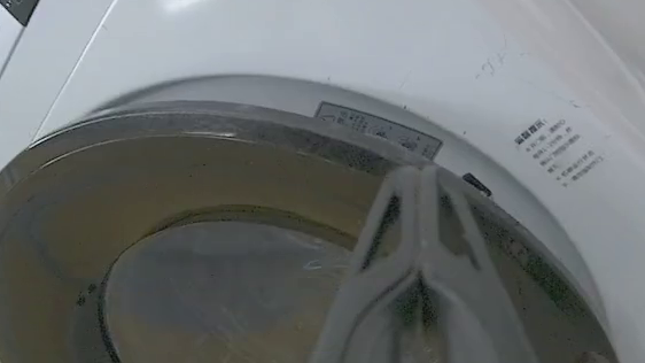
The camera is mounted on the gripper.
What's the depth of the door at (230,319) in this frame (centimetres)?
It's roughly 49.6 centimetres from the lens.
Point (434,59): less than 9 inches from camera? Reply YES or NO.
NO
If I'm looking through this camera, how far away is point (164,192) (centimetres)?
The depth is 36.4 centimetres.
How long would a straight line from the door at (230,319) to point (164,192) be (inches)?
roughly 6.8 inches
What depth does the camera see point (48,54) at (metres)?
About 0.392 metres.
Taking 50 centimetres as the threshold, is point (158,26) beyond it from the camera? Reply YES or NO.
NO
